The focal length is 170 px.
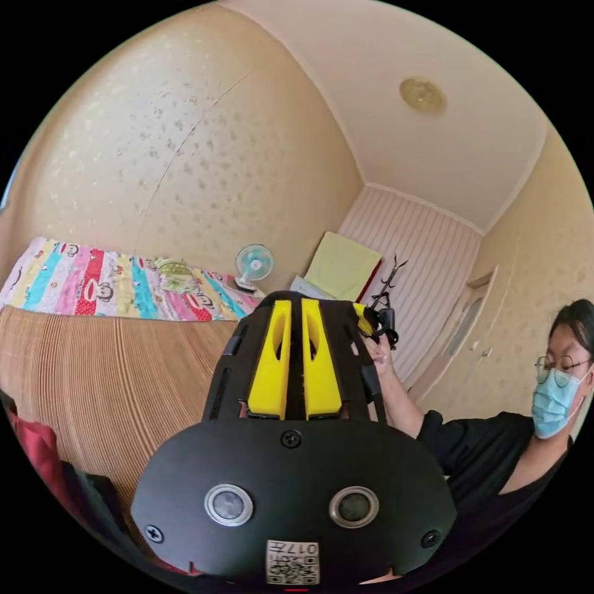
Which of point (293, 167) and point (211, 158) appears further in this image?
point (293, 167)

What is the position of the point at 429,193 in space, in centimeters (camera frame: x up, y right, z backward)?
(195.9, 233.1, -222.9)

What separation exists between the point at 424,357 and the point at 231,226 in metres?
3.49

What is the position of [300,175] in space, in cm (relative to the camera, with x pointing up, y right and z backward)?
(173.2, 0.5, -199.5)

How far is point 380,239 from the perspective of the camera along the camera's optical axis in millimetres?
2914

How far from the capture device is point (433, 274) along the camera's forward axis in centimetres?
247.4

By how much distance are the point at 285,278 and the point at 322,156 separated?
2032 mm

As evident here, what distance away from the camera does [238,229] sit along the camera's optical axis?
1.82m

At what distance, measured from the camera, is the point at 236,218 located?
1.72 metres

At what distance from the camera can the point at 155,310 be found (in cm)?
80.0

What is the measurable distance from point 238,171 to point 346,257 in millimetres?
2058

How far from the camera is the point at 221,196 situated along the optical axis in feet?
4.78

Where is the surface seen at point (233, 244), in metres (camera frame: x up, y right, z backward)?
(0.689, -0.777, -1.883)

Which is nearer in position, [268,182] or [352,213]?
[268,182]

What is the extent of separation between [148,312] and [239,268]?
1.18 meters

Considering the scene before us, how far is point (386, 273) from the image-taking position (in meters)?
2.82

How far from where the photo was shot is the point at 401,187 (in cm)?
259.1

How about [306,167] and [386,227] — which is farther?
[386,227]

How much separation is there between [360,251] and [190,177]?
2.54 meters

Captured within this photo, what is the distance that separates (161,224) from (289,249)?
1823 millimetres

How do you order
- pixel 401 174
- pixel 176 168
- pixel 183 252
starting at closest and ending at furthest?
pixel 176 168 < pixel 183 252 < pixel 401 174

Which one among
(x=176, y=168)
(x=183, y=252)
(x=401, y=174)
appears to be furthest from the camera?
(x=401, y=174)

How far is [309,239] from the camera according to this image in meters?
2.86
